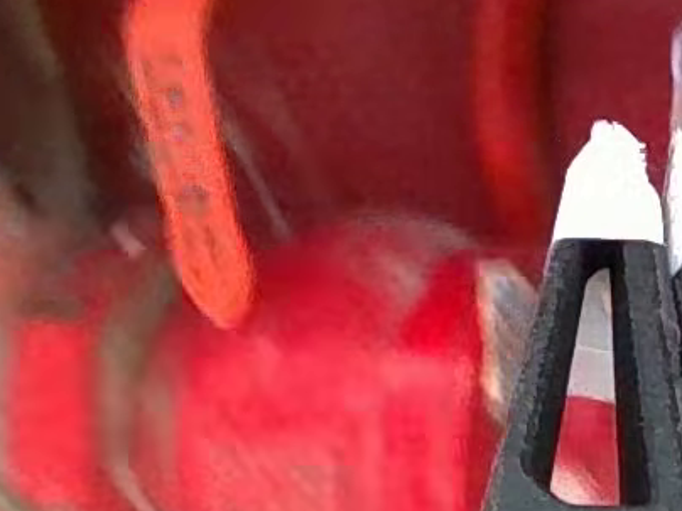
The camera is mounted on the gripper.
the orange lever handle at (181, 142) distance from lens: 22 cm.
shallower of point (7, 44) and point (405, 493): Point (405, 493).
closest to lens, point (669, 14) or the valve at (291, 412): The valve at (291, 412).
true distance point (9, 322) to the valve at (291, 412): 10 cm.
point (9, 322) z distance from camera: 31 cm.
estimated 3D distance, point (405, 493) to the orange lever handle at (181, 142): 9 cm.
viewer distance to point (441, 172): 34 cm.
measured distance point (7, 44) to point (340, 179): 12 cm.
